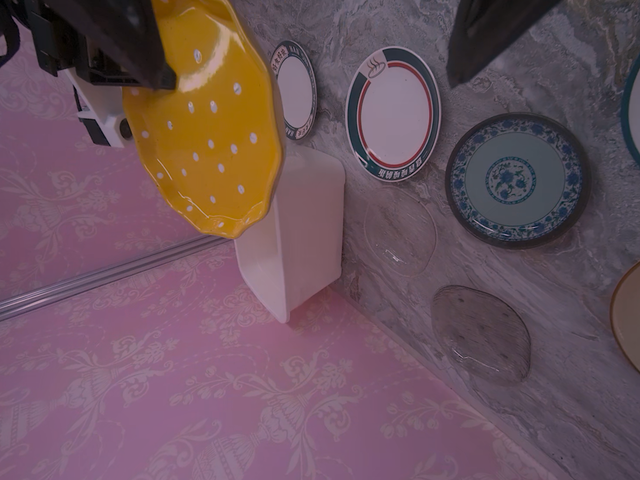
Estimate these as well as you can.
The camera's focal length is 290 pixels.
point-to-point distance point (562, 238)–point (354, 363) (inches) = 16.4
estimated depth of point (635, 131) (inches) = 10.5
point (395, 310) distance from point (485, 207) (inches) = 10.9
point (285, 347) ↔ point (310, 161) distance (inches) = 14.9
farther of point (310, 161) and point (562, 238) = point (310, 161)
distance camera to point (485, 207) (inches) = 15.7
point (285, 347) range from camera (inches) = 25.5
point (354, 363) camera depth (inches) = 24.3
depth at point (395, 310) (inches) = 23.9
